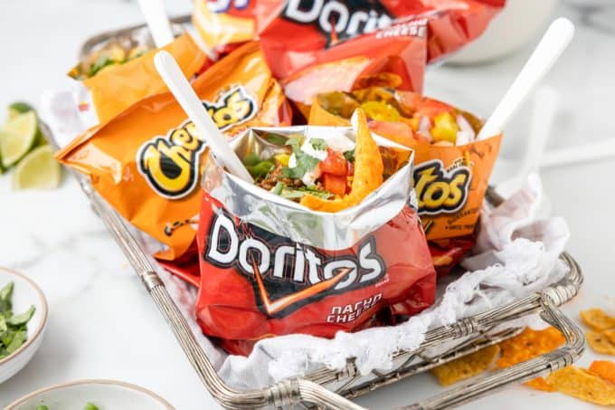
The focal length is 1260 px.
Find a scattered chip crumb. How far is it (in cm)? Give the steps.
Pixel: (466, 366)
Edge pixels: (438, 378), (499, 350)
Apparent size = √((499 − 438)² + (378 − 350)²) = 67 px
Physical size ≈ 4.2 cm
Depth = focal length × physical size / apparent size = 1260 × 4.2 / 67 = 79.0 cm
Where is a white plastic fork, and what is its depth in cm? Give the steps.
Pixel: (199, 114)
Edge pixels: (156, 52), (249, 182)
Apparent size = √((249 − 156)² + (182 − 52)²) = 160 px
Physical size ≈ 9.2 cm
Depth = focal length × physical size / apparent size = 1260 × 9.2 / 160 = 72.5 cm
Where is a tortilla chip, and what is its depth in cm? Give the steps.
Pixel: (362, 171)
Edge pixels: (334, 211), (373, 138)
Apparent size = √((373 − 334)² + (211 − 138)²) = 83 px
Physical size ≈ 4.7 cm
Depth = focal length × physical size / apparent size = 1260 × 4.7 / 83 = 71.3 cm
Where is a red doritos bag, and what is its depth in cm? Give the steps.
Pixel: (308, 251)
Edge pixels: (202, 267), (422, 233)
Apparent size = √((422 − 202)² + (267 − 233)²) = 223 px
Physical size ≈ 13.0 cm
Depth = focal length × physical size / apparent size = 1260 × 13.0 / 223 = 73.5 cm
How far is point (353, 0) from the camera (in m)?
0.936
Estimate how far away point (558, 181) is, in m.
0.981
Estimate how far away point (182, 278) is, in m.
0.829
